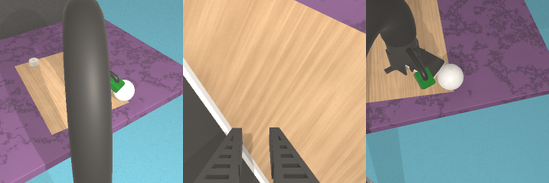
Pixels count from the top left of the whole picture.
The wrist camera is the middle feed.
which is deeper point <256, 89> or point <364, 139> Point <364, 139> is deeper.
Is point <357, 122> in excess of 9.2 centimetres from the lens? yep
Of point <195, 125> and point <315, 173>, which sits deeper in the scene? It's point <315, 173>.
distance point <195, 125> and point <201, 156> Straight line: 2.4 centimetres.
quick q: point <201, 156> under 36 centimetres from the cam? yep
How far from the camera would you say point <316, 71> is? That's 12.7 centimetres.
